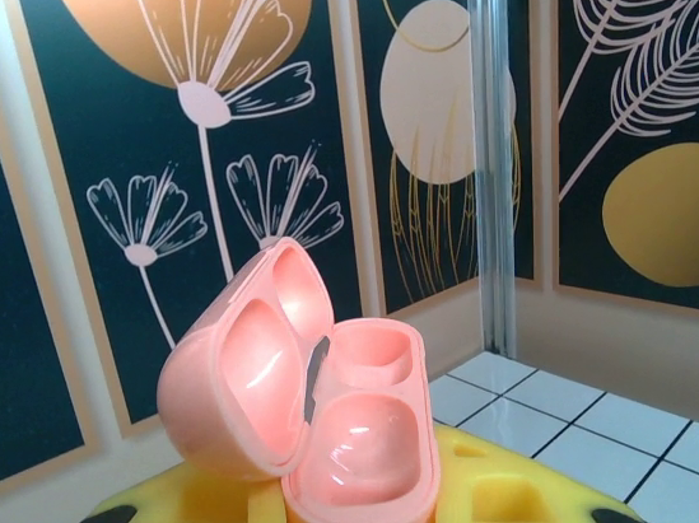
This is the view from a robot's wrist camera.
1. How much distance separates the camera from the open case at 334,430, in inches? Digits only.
2.9
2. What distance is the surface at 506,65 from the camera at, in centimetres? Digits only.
73.5
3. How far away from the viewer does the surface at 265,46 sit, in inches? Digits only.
21.1
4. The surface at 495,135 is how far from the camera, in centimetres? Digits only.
76.1
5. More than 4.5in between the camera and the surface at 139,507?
No.
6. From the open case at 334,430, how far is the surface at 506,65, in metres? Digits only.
0.767
